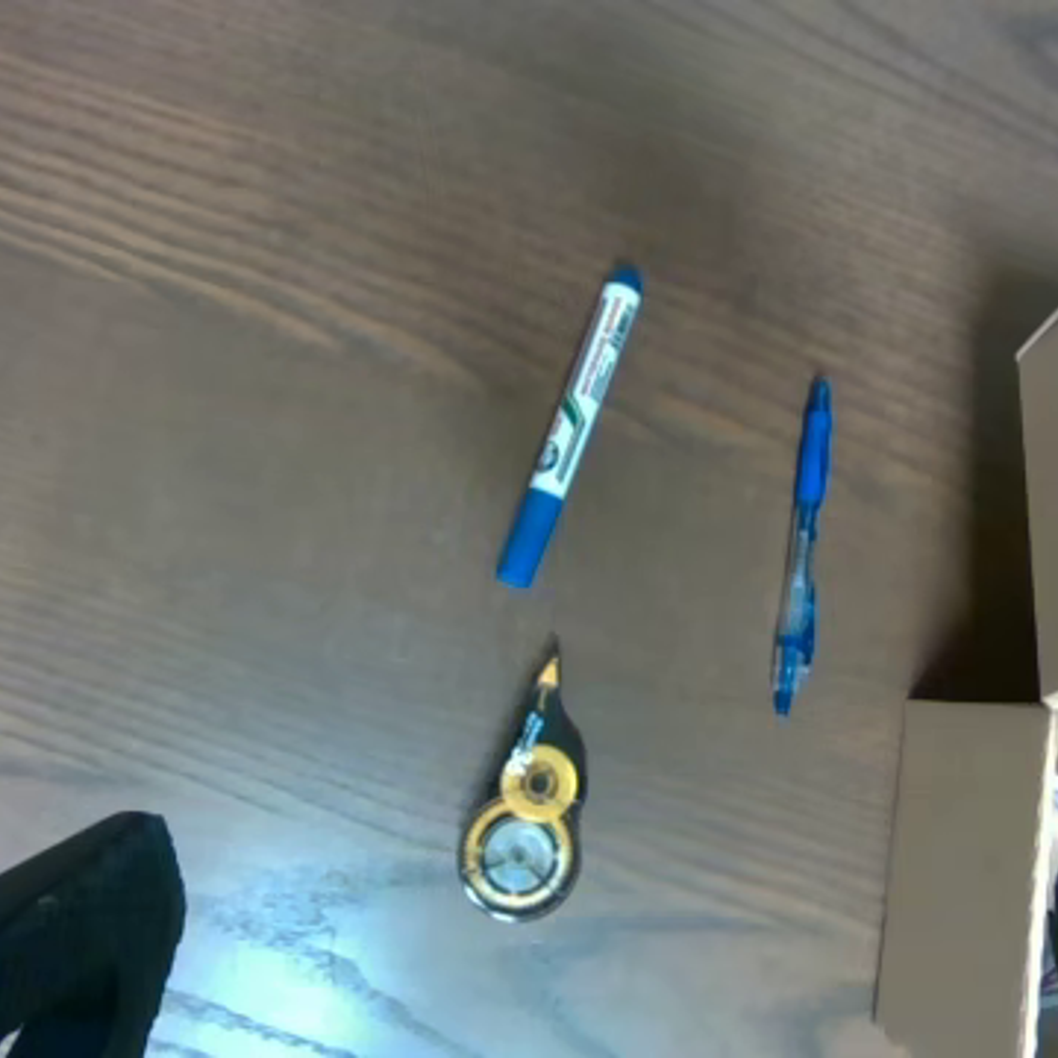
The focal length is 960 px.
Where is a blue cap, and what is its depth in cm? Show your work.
Pixel: (539, 509)
Edge pixels: (510, 586), (545, 493)
Size in the image = sqrt((545 - 510)**2 + (586 - 493)**2) = 99 px
Physical size ~ 3.9 cm
Distance = focal length * physical size / size in the image = 960 * 3.9 / 99 = 37.8 cm
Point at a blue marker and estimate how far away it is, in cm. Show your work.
Pixel: (574, 424)
Edge pixels: (512, 582), (631, 269)
Size in the image = sqrt((631 - 512)**2 + (582 - 269)**2) = 335 px
Physical size ~ 14.0 cm
Distance = focal length * physical size / size in the image = 960 * 14.0 / 335 = 40.1 cm
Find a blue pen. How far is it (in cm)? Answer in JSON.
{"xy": [794, 645], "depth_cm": 39.7}
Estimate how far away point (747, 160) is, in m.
0.427
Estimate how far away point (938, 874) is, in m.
0.360
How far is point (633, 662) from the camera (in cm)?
38.8
